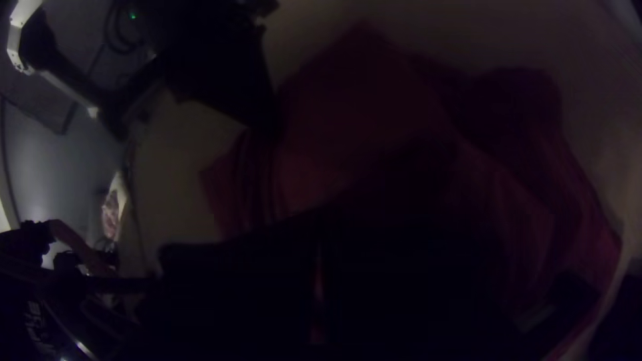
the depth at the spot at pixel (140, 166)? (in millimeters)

It's roughly 375 millimeters from the lens.

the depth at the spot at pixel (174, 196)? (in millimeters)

It's roughly 268 millimeters from the lens.

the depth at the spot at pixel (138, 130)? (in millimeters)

It's roughly 384 millimeters from the lens.

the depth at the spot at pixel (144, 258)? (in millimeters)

It's roughly 296 millimeters from the lens.

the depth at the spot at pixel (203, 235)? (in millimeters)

It's roughly 220 millimeters from the lens.

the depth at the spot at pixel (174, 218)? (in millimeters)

It's roughly 258 millimeters from the lens.

